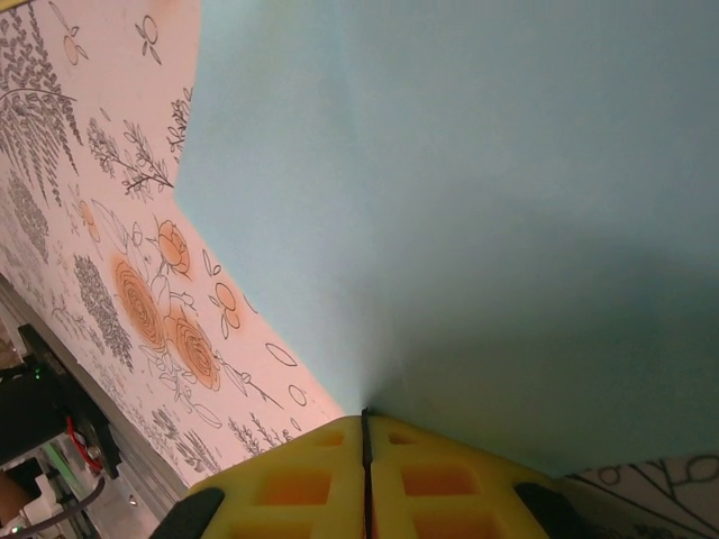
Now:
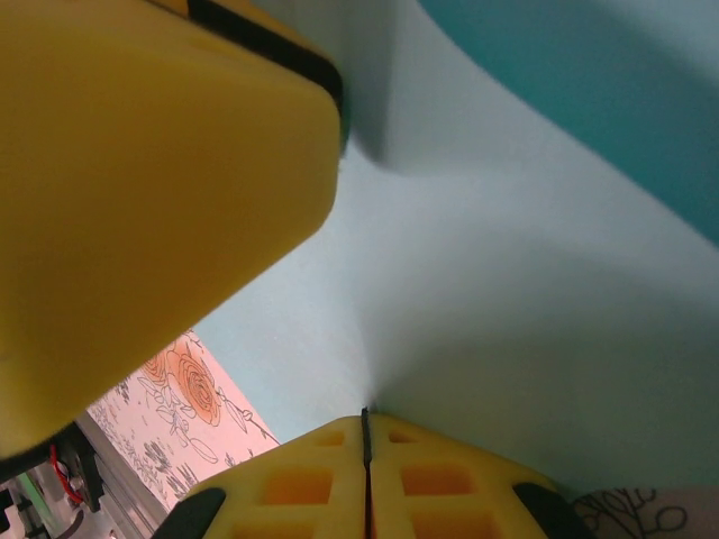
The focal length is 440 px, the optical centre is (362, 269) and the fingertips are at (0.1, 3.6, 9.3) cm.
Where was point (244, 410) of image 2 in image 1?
[242, 373]
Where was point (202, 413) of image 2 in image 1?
[203, 378]
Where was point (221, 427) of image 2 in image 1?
[222, 391]
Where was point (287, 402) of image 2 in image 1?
[284, 362]
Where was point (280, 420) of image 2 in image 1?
[278, 381]
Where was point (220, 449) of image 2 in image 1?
[223, 414]
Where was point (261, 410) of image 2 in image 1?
[259, 372]
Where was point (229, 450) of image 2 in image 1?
[231, 414]
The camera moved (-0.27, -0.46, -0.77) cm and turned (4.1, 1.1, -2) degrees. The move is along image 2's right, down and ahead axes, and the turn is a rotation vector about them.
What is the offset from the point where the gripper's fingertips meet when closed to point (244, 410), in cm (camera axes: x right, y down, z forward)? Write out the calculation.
Match in image 1: (242, 373)
Lens distortion: small
With the camera's turn undone = (242, 373) rotated by (-4.1, -1.1, 2) degrees = (226, 403)
Parallax in x = 226 - 244 = -18 px
Pixels from centre = 226 - 362 = -136 px
Depth = (focal length × move right - pixels from centre × move ahead) / parallax = (440 × (-0.27) - (-136) × (-0.77)) / (-18) = (-118.8 - 104.72) / (-18) = -223.52 / (-18) = 12.4 cm
Right of the camera = (x - centre x) × depth / focal length = (244 - 362) × 12.4 / 440 = -3.3 cm
Down from the camera = (y - centre y) × depth / focal length = (410 - 269) × 12.4 / 440 = 4.0 cm
From the fingertips = (right, down, depth) - fingertips = (-3.3, 4.0, 12.4) - (0.1, 3.6, 9.3) = (-3.4, 0.4, 3.1) cm
Between the fingers? no
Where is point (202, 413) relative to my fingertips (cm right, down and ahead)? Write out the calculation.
Match in image 1: (203, 378)
Lens distortion: small
With the camera's turn undone = (203, 378) rotated by (-4.1, -1.1, 2) degrees = (186, 407)
Parallax in x = 186 - 202 = -16 px
Pixels from centre = 186 - 362 = -176 px
Depth = (focal length × move right - pixels from centre × move ahead) / parallax = (440 × (-0.27) - (-176) × (-0.77)) / (-16) = (-118.8 - 135.52) / (-16) = -254.32 / (-16) = 15.9 cm
Right of the camera = (x - centre x) × depth / focal length = (202 - 362) × 15.9 / 440 = -5.8 cm
Down from the camera = (y - centre y) × depth / focal length = (413 - 269) × 15.9 / 440 = 5.2 cm
From the fingertips = (right, down, depth) - fingertips = (-5.8, 5.2, 15.9) - (0.1, 3.6, 9.3) = (-5.9, 1.6, 6.6) cm
Between the fingers? no
